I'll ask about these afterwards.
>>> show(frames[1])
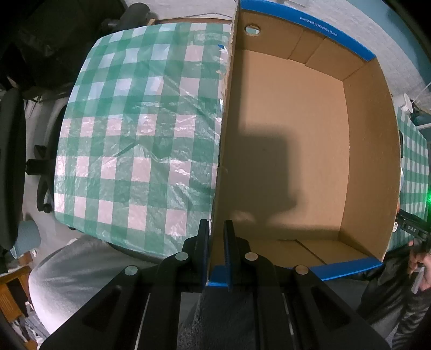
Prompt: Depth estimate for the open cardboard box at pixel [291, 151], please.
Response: around 217 millimeters

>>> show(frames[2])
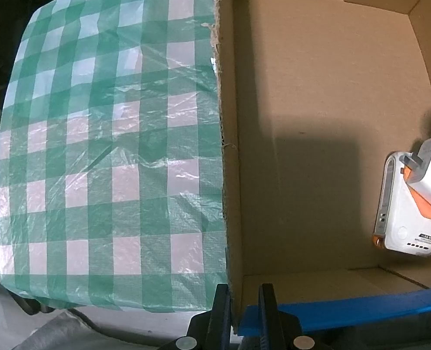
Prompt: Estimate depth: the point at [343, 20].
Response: around 242 millimeters

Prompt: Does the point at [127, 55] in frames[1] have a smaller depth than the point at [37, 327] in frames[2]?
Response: yes

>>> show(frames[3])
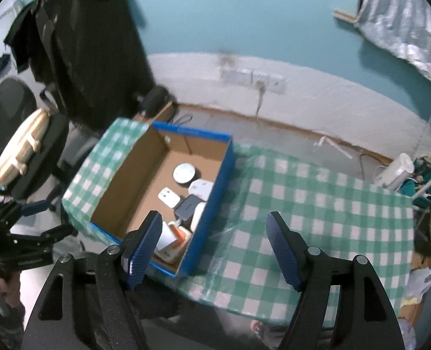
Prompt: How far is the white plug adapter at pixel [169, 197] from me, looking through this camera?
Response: around 396 millimeters

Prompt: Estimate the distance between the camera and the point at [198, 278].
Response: around 342 millimeters

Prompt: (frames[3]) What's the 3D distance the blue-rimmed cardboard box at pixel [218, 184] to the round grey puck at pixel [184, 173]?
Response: around 125 millimeters

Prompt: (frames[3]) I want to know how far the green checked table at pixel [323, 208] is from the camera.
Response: around 400 millimeters

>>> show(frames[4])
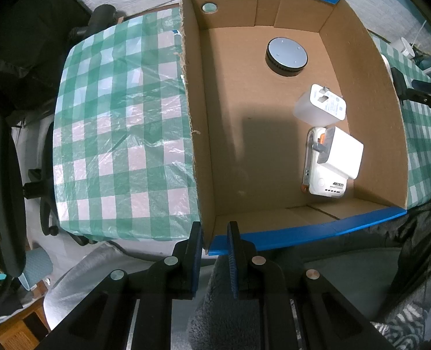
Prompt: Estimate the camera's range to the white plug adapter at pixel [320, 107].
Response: around 166 millimeters

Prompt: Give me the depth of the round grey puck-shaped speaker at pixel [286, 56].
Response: around 194 millimeters

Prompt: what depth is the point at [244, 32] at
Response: around 222 millimeters

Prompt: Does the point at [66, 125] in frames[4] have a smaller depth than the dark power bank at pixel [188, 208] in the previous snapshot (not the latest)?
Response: yes

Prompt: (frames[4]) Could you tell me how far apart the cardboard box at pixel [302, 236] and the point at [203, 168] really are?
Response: around 98 millimeters

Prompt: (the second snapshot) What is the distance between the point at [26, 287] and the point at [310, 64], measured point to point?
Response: around 400 millimeters

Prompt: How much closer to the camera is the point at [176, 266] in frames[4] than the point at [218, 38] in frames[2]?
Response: 56 millimeters

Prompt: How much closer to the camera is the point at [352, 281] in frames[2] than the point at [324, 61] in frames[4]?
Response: 53 millimeters

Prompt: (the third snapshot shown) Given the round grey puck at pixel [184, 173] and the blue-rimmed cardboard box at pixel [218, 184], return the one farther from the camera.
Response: the round grey puck

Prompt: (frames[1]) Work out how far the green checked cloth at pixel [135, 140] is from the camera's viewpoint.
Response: around 227 millimeters

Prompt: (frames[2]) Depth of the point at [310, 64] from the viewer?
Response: around 239 millimeters

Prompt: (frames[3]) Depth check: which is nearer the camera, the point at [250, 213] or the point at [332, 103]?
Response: the point at [250, 213]

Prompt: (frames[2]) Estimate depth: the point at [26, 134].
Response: around 271 millimeters

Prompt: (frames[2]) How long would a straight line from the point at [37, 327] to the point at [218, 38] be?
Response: around 840 millimeters

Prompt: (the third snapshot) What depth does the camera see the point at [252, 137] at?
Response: around 1031 millimeters

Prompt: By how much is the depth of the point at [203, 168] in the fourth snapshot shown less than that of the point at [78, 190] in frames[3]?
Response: 355 millimeters

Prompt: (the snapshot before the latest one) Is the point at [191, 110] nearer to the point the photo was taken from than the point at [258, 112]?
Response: no

